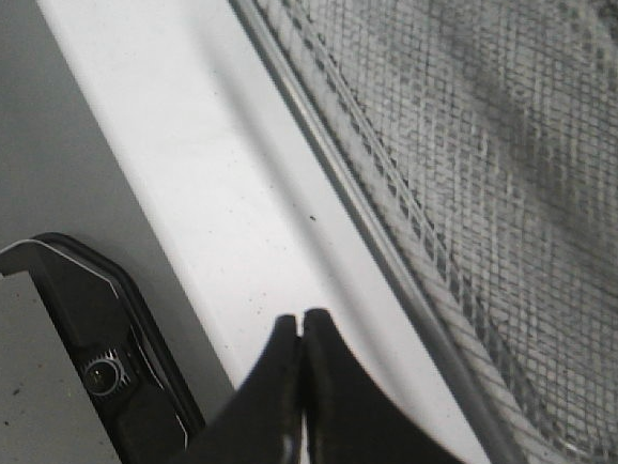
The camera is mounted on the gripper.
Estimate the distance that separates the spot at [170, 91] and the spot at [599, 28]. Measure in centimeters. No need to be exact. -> Looks like 19 centimeters.
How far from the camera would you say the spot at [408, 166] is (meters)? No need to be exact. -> It's about 0.23 meters away.
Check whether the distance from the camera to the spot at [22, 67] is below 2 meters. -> Yes
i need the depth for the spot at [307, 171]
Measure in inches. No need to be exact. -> Looks like 9 inches.
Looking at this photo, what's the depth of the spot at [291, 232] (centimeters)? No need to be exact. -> I'd estimate 22 centimeters.
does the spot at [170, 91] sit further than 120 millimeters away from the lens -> Yes
